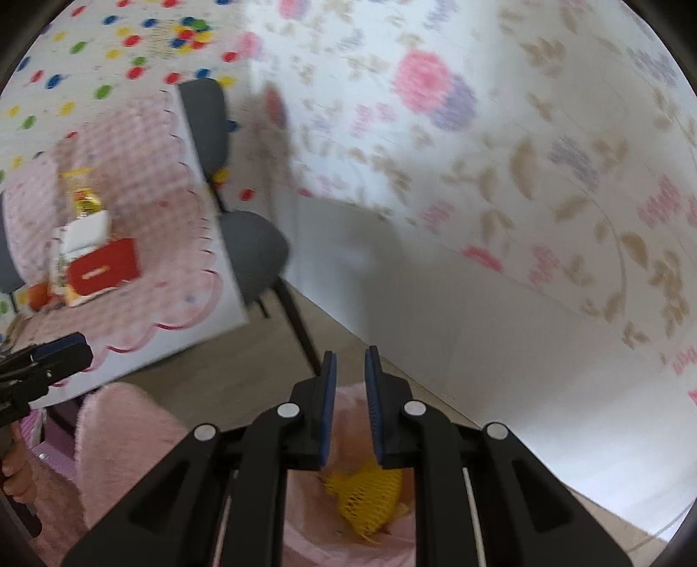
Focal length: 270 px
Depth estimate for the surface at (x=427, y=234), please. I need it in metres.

0.453 m

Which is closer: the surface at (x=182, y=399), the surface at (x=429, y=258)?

The surface at (x=429, y=258)

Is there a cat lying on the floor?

No, there is no cat in view.

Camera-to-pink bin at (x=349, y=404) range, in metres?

0.374 m

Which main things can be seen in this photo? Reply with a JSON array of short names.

["grey chair", "table with pink checked cover", "packets on the table", "floral wall covering", "polka-dot wall covering", "pink bin", "yellow item in the bin", "black gripper fingers", "hand holding a black device"]

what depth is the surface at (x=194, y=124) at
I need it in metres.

0.428 m

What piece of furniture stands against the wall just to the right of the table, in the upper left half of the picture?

a grey chair

